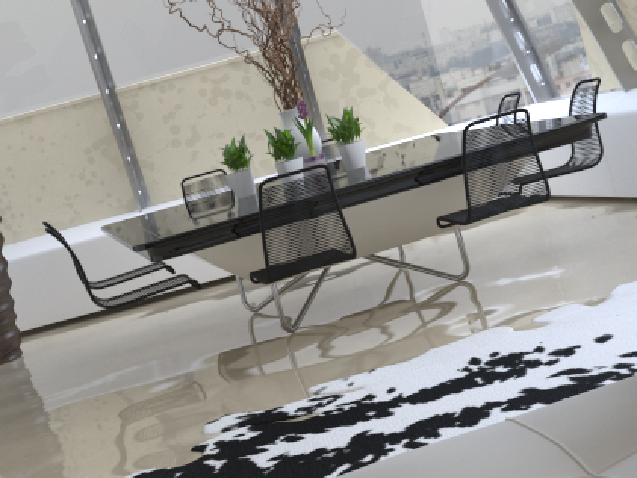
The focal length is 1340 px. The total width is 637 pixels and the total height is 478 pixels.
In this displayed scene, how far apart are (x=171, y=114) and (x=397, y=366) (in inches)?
218

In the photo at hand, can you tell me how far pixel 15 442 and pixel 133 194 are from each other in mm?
4546

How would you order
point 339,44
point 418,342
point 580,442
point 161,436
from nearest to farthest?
point 580,442, point 161,436, point 418,342, point 339,44

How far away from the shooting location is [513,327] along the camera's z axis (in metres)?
5.97

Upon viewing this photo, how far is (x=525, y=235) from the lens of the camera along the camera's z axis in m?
8.81

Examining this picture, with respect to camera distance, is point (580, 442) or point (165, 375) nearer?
point (580, 442)

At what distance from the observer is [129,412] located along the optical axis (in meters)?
6.48

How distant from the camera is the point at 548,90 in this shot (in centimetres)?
1096

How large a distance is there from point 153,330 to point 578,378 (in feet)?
15.9

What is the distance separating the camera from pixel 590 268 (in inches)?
272

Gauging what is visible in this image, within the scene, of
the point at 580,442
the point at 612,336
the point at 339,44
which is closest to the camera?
the point at 580,442

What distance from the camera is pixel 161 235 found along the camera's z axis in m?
6.57

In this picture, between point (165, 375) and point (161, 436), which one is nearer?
point (161, 436)

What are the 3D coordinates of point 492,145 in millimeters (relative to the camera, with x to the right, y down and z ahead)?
(866, -462, 6643)

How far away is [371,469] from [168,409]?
3.86m

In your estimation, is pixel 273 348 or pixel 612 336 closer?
pixel 612 336

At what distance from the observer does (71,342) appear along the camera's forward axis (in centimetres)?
968

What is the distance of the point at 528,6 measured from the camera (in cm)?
1045

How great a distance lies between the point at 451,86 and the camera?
36.0 ft

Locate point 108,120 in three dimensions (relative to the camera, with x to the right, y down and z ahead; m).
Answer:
(-1.70, -0.96, 10.86)

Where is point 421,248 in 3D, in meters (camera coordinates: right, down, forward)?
(0.73, 0.07, 9.58)

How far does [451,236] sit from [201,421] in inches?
170

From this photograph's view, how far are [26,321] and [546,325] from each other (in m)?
6.00
